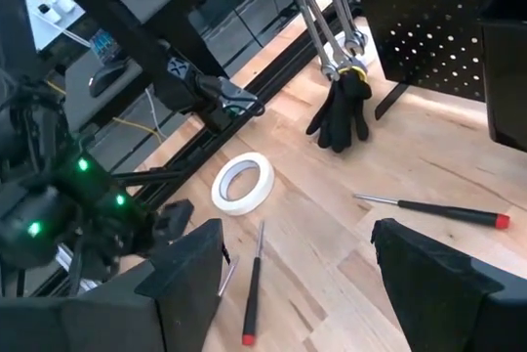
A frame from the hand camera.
How much further along its pointing direction must the tool tip go to reach the level of the red end cap at <502, 218>? A rough figure will do. Spell it out.
Answer:
Eighteen centimetres.
How far must you still advance to be level with the peg board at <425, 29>? A rough figure will do. Spell it out.
Answer:
Thirty-one centimetres.
Does the red end cap at <502, 218> lie on the left-hand or right-hand side of the gripper?
Answer:
Right.
To get my fingers lined up with the peg board, which way and how far do I move sideways? A rough figure will do. Spell it out.
Answer:
Seventeen centimetres right.
gripper cam: up or down to line up with the peg board?
Answer:
Up.
